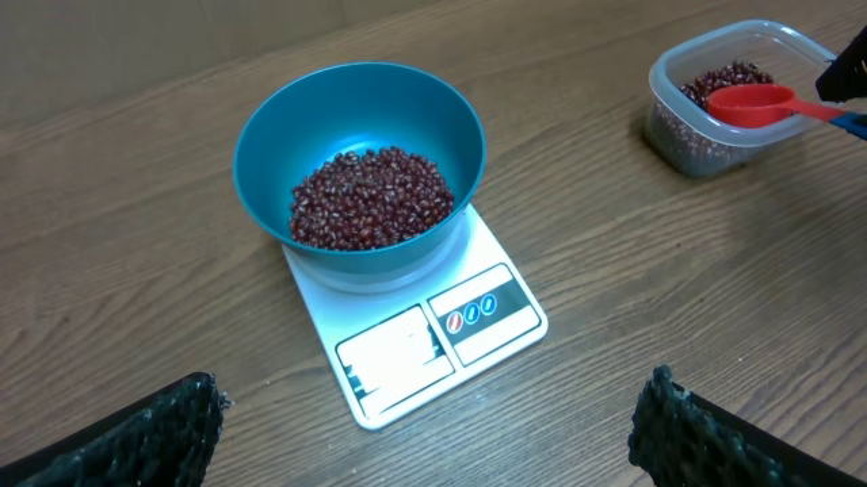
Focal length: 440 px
[INFO] horizontal and vertical TCP correction for the scoop (millimetres): right 285 / up 11
[INFO] the white scale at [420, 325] L/R of the gripper: left
[INFO] the blue bowl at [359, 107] offset above or below gripper aim (wrist camera) (millimetres): up 15
[INFO] the blue bowl left-right relation to gripper: left
[INFO] remaining TCP advance to the scoop (millimetres): 341
[INFO] the blue bowl camera distance (millimetres): 357
[INFO] the white scale forward distance from tips along the gripper's axis (millimetres): 188
